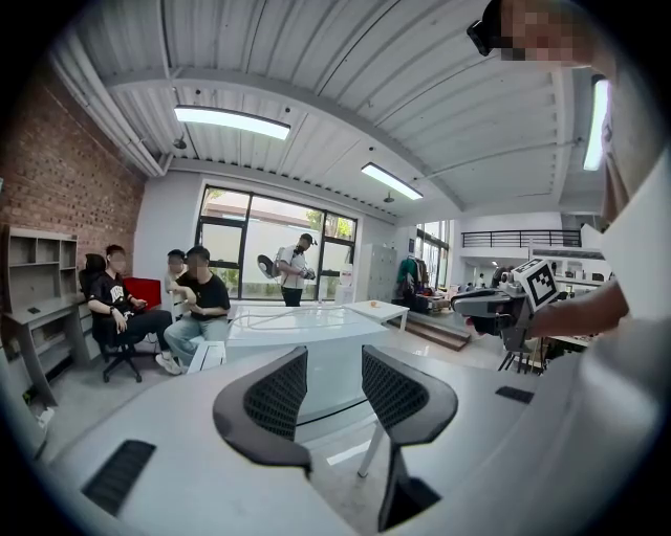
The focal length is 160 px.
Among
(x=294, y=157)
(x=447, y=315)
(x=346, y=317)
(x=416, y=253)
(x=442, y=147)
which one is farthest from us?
(x=416, y=253)

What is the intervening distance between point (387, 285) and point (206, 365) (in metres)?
3.995

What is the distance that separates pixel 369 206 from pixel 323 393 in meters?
4.135

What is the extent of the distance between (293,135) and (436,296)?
492.3 centimetres

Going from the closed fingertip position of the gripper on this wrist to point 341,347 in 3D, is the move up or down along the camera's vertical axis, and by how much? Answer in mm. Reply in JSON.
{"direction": "down", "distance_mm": 168}

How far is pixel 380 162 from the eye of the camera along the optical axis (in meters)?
2.158

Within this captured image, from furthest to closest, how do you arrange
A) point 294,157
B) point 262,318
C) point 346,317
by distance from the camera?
point 294,157 > point 346,317 > point 262,318

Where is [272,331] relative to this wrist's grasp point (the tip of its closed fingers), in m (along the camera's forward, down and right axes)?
(0.278, 0.113, -0.177)

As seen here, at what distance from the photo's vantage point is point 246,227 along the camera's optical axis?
2904 mm

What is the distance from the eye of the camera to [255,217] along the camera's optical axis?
3.006 meters

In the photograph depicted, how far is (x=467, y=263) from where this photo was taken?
556.2 cm

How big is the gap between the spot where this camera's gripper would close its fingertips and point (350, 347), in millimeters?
372

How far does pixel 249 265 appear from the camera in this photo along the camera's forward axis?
118.37 inches

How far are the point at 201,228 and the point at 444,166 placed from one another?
4.338m

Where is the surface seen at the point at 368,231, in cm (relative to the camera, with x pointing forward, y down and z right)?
(407.5, -98.6, 86.7)

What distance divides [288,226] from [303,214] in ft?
1.535

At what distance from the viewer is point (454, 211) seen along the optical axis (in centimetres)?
298.4

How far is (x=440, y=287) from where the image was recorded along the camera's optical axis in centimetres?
526.7

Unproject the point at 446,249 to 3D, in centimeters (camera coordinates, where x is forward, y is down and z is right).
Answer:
(522.9, -73.0, 414.3)

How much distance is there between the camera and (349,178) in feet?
9.059

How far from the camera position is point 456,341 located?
2.375m

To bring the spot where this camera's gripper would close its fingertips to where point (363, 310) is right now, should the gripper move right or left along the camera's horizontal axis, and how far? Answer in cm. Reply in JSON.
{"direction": "right", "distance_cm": 31.4}

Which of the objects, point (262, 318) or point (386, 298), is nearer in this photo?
point (262, 318)

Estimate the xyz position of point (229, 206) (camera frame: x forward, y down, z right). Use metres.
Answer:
(2.698, -1.250, -2.130)

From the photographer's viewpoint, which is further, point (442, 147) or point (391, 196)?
point (391, 196)

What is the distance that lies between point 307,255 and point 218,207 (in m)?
2.156

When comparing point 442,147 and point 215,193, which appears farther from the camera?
point 215,193
